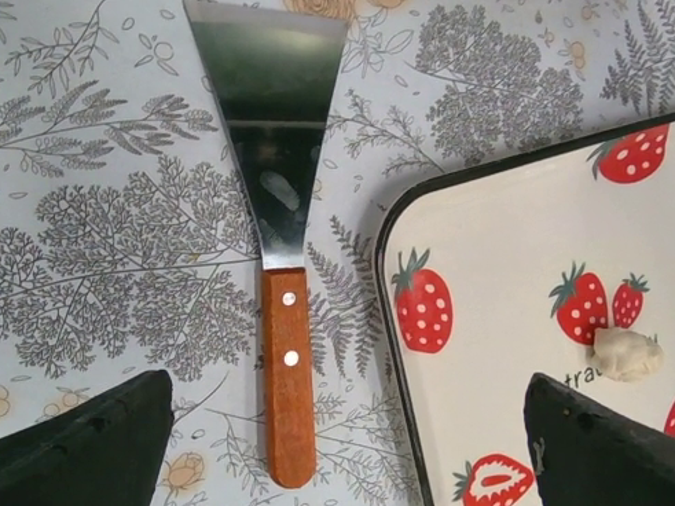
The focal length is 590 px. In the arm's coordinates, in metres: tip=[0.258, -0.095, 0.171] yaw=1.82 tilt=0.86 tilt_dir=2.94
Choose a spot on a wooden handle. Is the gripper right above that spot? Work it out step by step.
Wooden handle: at (285, 282)
Spot straight below the gripper: (198, 311)
Error right in the image: about 0.041 m
Error up in the image: about 0.013 m
Image right, in the arm's axes = (cos(yaw), sin(yaw)) = (cos(1.82), sin(1.82)) = (-0.247, 0.969)
Image up, in the arm's axes = (-sin(yaw), cos(yaw)) = (-0.969, -0.247)
Move = error right * image right + error up * image up = 0.041 * (-0.247, 0.969) + 0.013 * (-0.969, -0.247) = (-0.023, 0.037) m
New position = tip + move = (0.258, -0.095) + (-0.023, 0.037) = (0.235, -0.058) m
Length of the move = sqrt((-0.023)^2 + 0.037^2) = 0.044 m
Lined up (within 0.02 m)? 0.044 >= 0.02, so no
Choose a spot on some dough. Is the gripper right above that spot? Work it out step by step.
Dough: at (628, 356)
Spot straight below the gripper: (198, 311)
Error right in the image: about 0.277 m
Error up in the image: about -0.042 m
Image right, in the arm's axes = (cos(yaw), sin(yaw)) = (cos(1.82), sin(1.82)) = (-0.247, 0.969)
Image up, in the arm's axes = (-sin(yaw), cos(yaw)) = (-0.969, -0.247)
Move = error right * image right + error up * image up = 0.277 * (-0.247, 0.969) + (-0.042) * (-0.969, -0.247) = (-0.028, 0.279) m
New position = tip + move = (0.258, -0.095) + (-0.028, 0.279) = (0.230, 0.184) m
Length of the move = sqrt((-0.028)^2 + 0.279^2) = 0.280 m
Lined up (within 0.02 m)? 0.280 >= 0.02, so no
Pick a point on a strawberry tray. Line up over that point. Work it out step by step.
Strawberry tray: at (593, 234)
Spot straight below the gripper: (198, 311)
Error right in the image: about 0.266 m
Error up in the image: about 0.039 m
Image right, in the arm's axes = (cos(yaw), sin(yaw)) = (cos(1.82), sin(1.82)) = (-0.247, 0.969)
Image up, in the arm's axes = (-sin(yaw), cos(yaw)) = (-0.969, -0.247)
Move = error right * image right + error up * image up = 0.266 * (-0.247, 0.969) + 0.039 * (-0.969, -0.247) = (-0.103, 0.248) m
New position = tip + move = (0.258, -0.095) + (-0.103, 0.248) = (0.155, 0.153) m
Length of the move = sqrt((-0.103)^2 + 0.248^2) = 0.269 m
Lined up already (within 0.02 m)? 0.269 >= 0.02, so no
